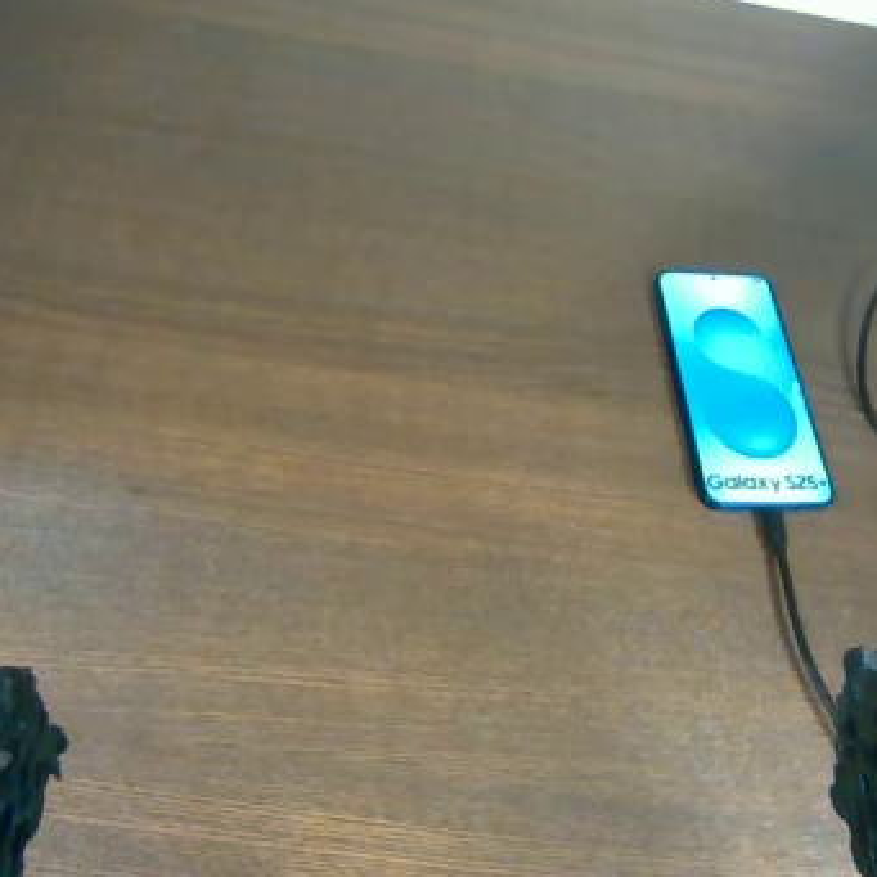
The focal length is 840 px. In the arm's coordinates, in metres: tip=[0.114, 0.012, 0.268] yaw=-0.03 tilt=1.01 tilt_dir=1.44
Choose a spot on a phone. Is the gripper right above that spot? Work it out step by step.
Phone: at (752, 435)
Spot straight below the gripper: (333, 855)
Error right in the image: about 0.214 m
Error up in the image: about 0.211 m
Image right, in the arm's axes = (cos(yaw), sin(yaw)) = (cos(-0.03), sin(-0.03)) = (1.000, -0.030)
Image up, in the arm's axes = (-sin(yaw), cos(yaw)) = (0.030, 1.000)
Move = error right * image right + error up * image up = 0.214 * (1.000, -0.030) + 0.211 * (0.030, 1.000) = (0.220, 0.205) m
Target = tip + move = (0.114, 0.012) + (0.220, 0.205) = (0.334, 0.217) m
Distance to move = sqrt(0.220^2 + 0.205^2) = 0.301 m
Lined up (within 0.02 m)? 0.301 >= 0.02, so no
